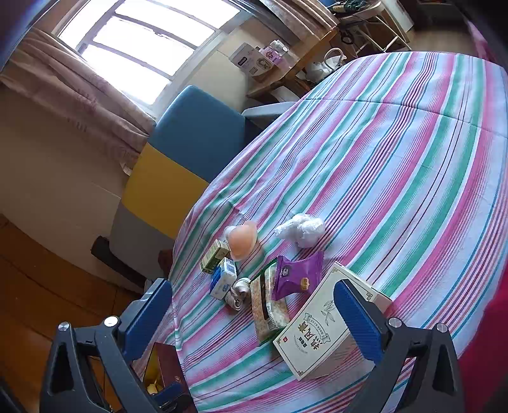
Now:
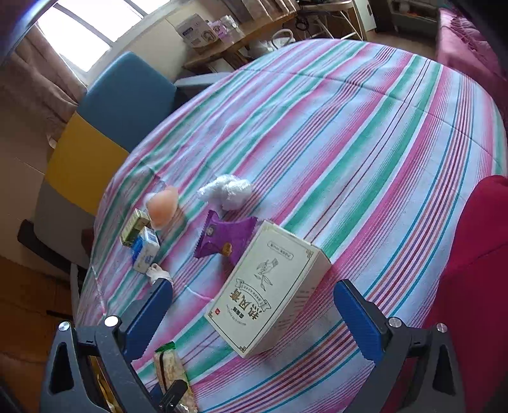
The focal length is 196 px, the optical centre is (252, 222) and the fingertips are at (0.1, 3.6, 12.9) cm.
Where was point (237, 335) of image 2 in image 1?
[298, 361]
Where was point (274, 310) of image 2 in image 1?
[333, 343]
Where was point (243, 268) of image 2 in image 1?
[312, 305]
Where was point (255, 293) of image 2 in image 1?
[319, 327]
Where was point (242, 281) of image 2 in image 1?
[310, 315]
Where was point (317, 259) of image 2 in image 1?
[376, 300]
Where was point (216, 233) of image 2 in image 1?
[292, 272]
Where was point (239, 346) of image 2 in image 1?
[298, 370]
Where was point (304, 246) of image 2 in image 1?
[365, 289]
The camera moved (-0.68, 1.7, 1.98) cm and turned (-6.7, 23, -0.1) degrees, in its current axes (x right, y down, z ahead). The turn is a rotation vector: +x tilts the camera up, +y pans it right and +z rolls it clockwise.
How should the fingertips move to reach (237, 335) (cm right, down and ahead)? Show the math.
Same point in image 1: (298, 361)
Lens distortion: too large to triangulate
Estimated depth ≈ 12.5 cm
Right of the camera ≈ -1.1 cm
Down from the camera ≈ 8.2 cm
From the fingertips = (right, down, depth) − fingertips = (-1.1, 8.2, 12.5) − (0.1, 3.6, 12.9) = (-1.2, 4.6, -0.4) cm
Between the fingers? no
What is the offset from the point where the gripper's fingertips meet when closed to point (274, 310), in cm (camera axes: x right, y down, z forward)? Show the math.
Same point in image 1: (333, 343)
Lens distortion: too large to triangulate
Estimated depth ≈ 12.0 cm
Right of the camera ≈ 1.5 cm
Down from the camera ≈ 5.9 cm
From the fingertips = (right, down, depth) − fingertips = (1.5, 5.9, 12.0) − (0.1, 3.6, 12.9) = (1.4, 2.3, -0.9) cm
Between the fingers? no
